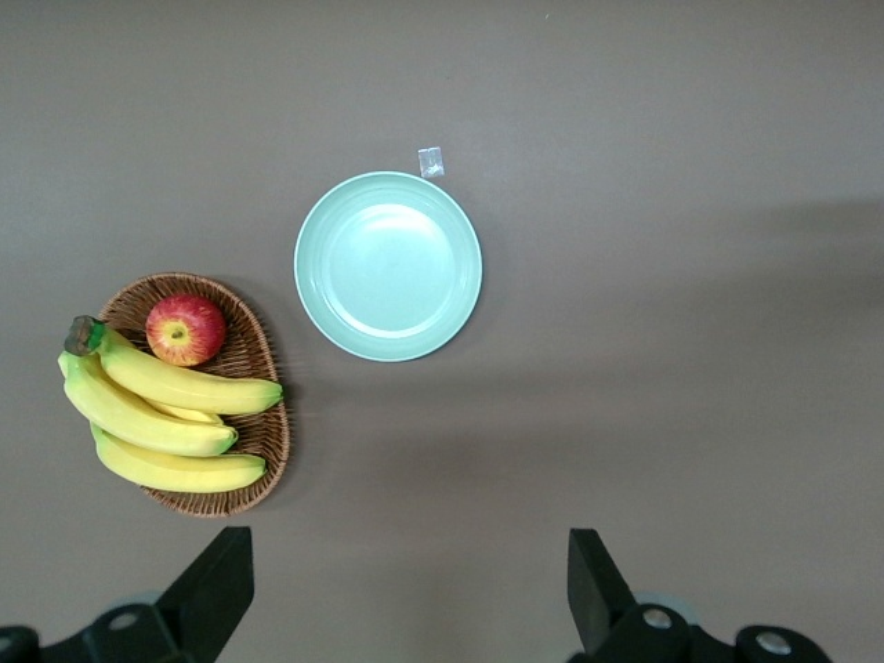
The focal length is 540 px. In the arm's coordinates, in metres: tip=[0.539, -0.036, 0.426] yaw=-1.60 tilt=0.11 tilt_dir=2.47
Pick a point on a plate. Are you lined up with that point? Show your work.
Plate: pixel (388, 254)
Where the gripper would land: (463, 324)
Offset right in the picture ≈ -0.079 m
Offset up in the picture ≈ 0.077 m
Picture right, in the arm's axes = (cos(yaw), sin(yaw)) = (cos(-1.60), sin(-1.60)) = (-0.029, -1.000)
Picture up, in the arm's axes = (-sin(yaw), cos(yaw)) = (1.000, -0.029)
Move = offset right · picture right + offset up · picture up = -0.079 · (-0.029, -1.000) + 0.077 · (1.000, -0.029) = (0.079, 0.077) m
Target = tip + move = (0.539, -0.036) + (0.079, 0.077) = (0.618, 0.041) m
Length of the move = √(0.079² + 0.077²) = 0.110 m
Lined up (within 0.02 m)? 0.110 ≥ 0.02, so no
